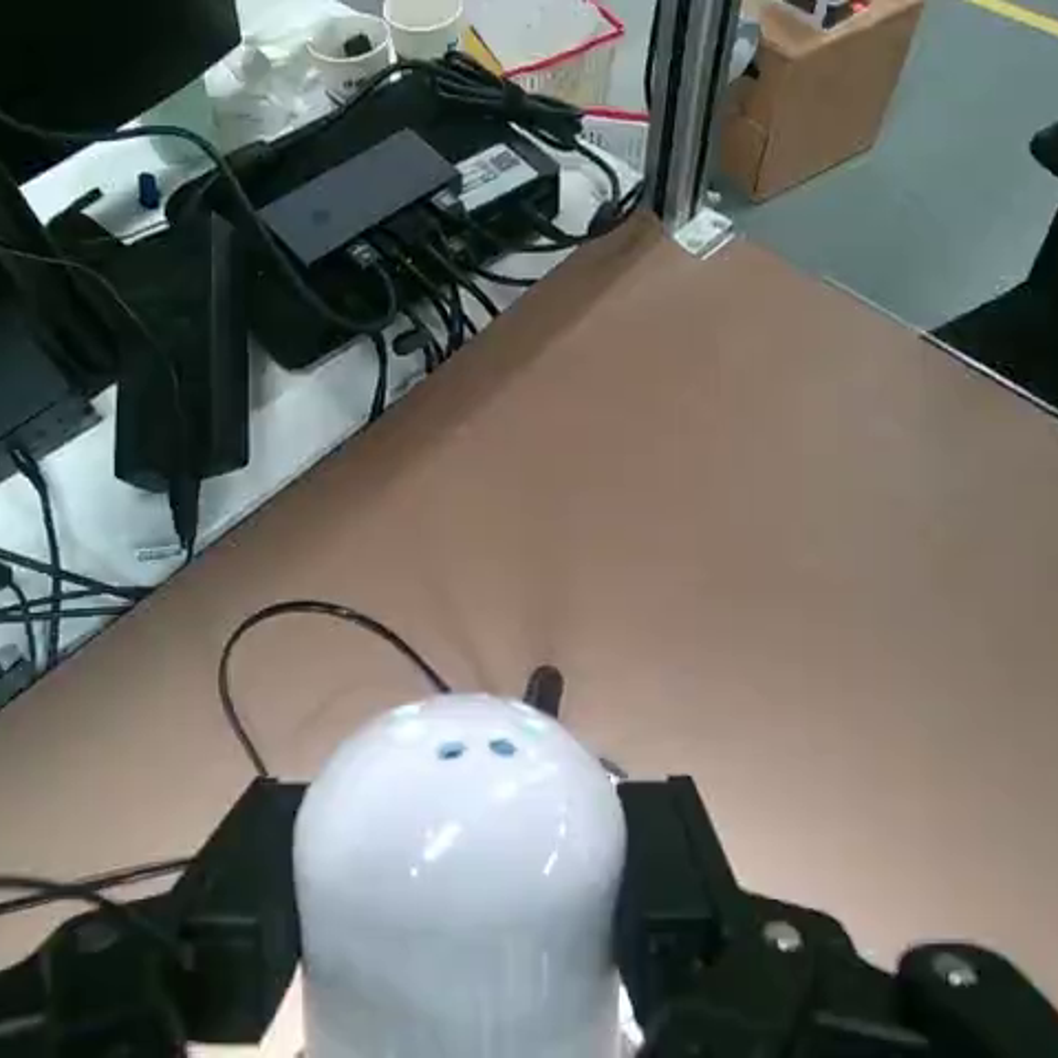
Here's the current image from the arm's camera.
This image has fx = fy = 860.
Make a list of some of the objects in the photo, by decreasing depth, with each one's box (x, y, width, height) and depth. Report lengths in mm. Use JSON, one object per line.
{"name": "cardboard box", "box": [719, 0, 205, 201], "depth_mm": 1693}
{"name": "white paper cup", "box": [306, 13, 89, 91], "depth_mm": 705}
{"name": "black cable", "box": [11, 450, 53, 220], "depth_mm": 574}

